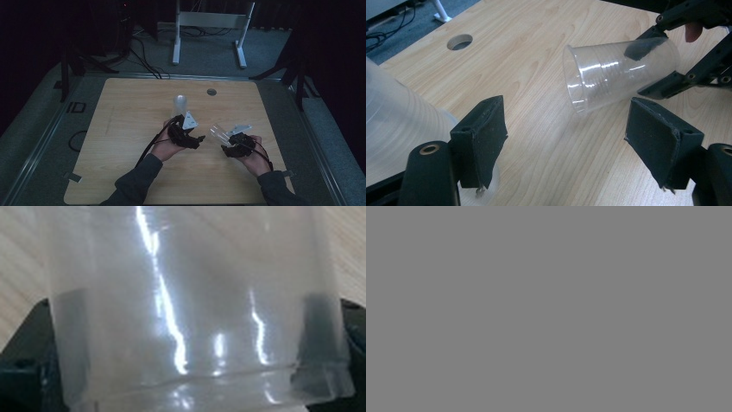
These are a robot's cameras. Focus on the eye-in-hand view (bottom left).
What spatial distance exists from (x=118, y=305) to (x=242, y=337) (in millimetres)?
21

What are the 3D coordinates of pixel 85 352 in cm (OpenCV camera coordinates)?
(-1.6, 0.7, 7.5)

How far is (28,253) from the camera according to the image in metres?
0.15

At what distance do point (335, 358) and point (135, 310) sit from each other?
0.04 metres

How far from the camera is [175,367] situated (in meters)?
0.07

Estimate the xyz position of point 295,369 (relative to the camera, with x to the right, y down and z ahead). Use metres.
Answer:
(0.018, 0.010, 0.076)

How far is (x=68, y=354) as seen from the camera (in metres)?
0.08

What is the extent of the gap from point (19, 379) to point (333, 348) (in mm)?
52

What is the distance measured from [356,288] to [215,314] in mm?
118

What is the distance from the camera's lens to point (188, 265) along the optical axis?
2.94 inches

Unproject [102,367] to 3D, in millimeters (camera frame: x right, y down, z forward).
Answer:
(-13, 9, 73)

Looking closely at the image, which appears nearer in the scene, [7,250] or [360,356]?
[360,356]

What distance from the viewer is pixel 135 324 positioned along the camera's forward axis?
0.240 feet

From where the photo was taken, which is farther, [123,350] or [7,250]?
[7,250]

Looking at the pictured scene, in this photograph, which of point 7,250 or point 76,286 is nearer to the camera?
point 76,286

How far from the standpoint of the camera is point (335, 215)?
0.601 ft

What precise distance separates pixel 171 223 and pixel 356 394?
44 millimetres

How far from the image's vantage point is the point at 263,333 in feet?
0.25

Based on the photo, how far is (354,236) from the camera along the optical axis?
18.2 cm

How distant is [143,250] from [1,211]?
0.331 feet

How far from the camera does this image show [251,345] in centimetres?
7.4
